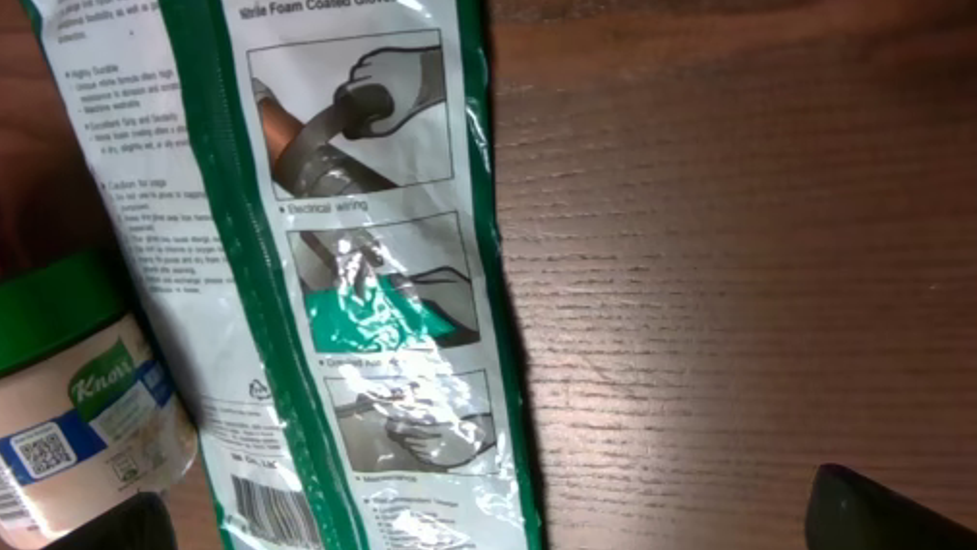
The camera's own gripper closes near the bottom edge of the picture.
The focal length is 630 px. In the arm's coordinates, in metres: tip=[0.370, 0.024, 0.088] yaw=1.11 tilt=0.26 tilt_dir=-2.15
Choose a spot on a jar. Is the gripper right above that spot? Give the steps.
Jar: pixel (22, 363)
Going straight down, the gripper lands at: (563, 293)
Error right in the picture: about -0.149 m
Error up in the picture: about -0.018 m
Picture right, in the arm's axes = (cos(yaw), sin(yaw)) = (cos(1.11), sin(1.11)) = (0.445, 0.896)
Picture up, in the arm's axes = (-sin(yaw), cos(yaw)) = (-0.896, 0.445)
Move = error right * picture right + error up * picture up = -0.149 * (0.445, 0.896) + (-0.018) * (-0.896, 0.445) = (-0.050, -0.142) m
New position = tip + move = (0.370, 0.024) + (-0.050, -0.142) = (0.320, -0.118) m
Distance to move = sqrt((-0.050)^2 + (-0.142)^2) = 0.151 m
Lined up (within 0.02 m)? 0.151 >= 0.02, so no
